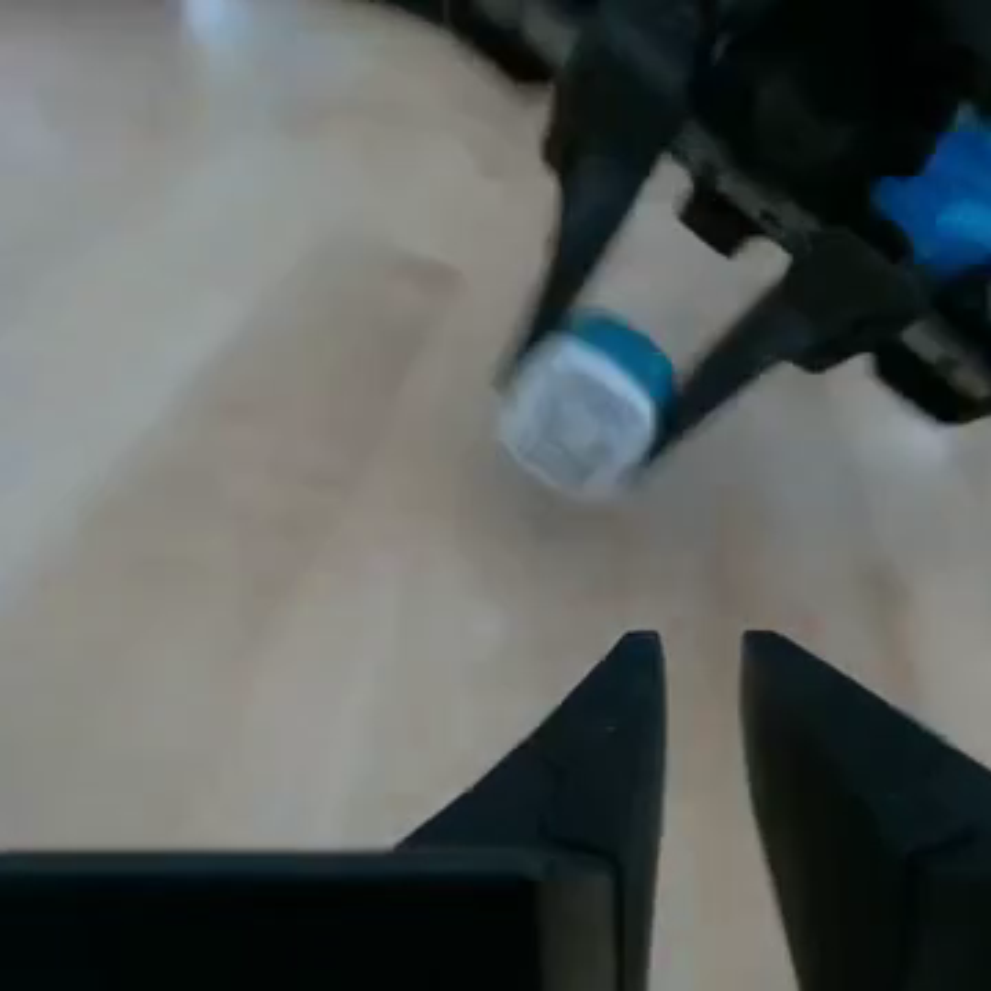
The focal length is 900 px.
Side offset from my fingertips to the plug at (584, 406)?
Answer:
That's 1.6 cm to the left.
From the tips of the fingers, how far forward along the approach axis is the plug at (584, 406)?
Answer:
Approximately 8.7 cm.
